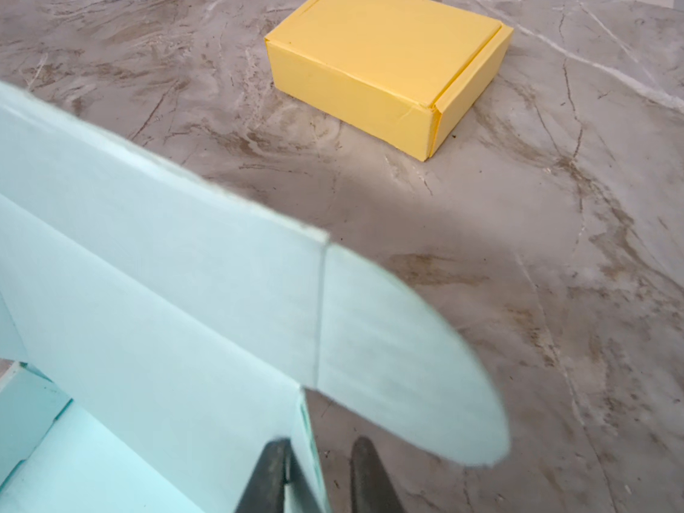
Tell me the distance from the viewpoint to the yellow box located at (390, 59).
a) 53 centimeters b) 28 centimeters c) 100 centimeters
b
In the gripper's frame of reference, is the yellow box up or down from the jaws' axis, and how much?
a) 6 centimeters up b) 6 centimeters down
a
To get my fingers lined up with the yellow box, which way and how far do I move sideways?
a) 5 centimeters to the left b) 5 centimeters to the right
b
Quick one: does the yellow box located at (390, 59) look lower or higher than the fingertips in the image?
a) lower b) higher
b
